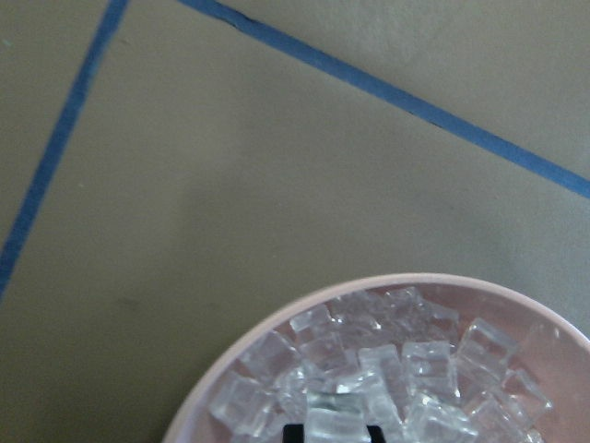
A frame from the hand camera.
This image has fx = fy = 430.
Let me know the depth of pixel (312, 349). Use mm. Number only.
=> 206
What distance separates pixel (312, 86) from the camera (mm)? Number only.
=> 247
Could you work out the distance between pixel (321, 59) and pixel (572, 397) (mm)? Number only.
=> 212
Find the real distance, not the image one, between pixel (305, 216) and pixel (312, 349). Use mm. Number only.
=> 78
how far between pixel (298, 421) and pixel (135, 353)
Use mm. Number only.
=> 105
